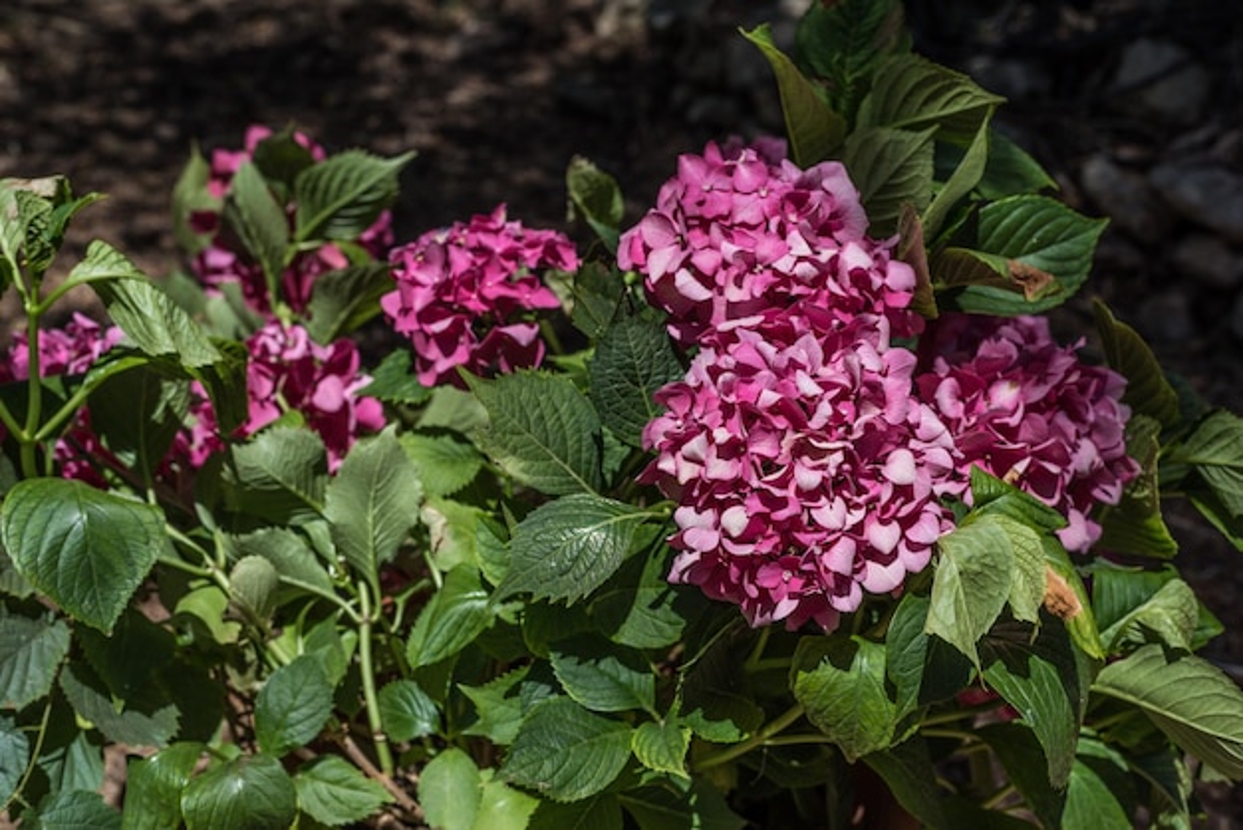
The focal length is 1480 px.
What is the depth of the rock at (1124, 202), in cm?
321.3
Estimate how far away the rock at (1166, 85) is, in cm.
342.2
